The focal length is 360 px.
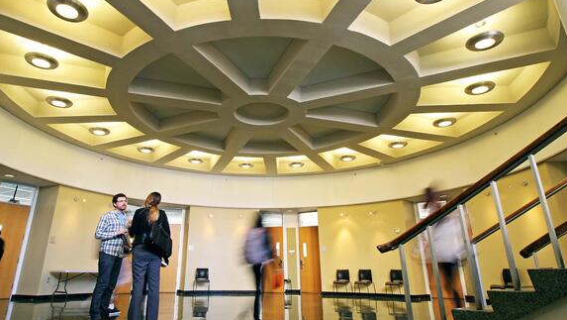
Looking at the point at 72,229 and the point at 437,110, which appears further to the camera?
the point at 72,229

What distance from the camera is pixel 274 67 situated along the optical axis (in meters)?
7.03

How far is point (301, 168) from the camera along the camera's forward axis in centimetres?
1322

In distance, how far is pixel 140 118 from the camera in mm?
8374

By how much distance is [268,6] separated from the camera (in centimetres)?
499

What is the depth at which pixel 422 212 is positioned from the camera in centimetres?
1235

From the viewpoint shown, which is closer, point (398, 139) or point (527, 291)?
point (527, 291)

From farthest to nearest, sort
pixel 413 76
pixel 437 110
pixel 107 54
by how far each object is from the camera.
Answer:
pixel 437 110 > pixel 413 76 > pixel 107 54

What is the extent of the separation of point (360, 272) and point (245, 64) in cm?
818

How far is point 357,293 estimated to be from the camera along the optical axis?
1211cm

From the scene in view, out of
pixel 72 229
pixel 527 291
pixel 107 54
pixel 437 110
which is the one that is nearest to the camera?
pixel 527 291

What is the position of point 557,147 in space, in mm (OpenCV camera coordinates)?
(5366, -277, 7605)

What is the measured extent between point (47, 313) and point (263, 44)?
227 inches

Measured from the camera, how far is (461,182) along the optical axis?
10.3 metres

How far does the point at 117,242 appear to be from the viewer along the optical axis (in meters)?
4.34

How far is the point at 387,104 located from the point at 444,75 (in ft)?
6.15

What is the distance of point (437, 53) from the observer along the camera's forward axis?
22.0 feet

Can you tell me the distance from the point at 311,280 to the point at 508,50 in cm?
987

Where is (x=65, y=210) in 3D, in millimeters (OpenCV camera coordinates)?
(-5959, 1377, 9550)

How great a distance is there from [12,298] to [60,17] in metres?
7.48

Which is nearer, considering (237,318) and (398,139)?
(237,318)

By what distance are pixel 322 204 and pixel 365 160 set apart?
2.24m

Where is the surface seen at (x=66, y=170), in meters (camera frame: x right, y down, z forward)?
(-5.97, 0.30, 9.55)
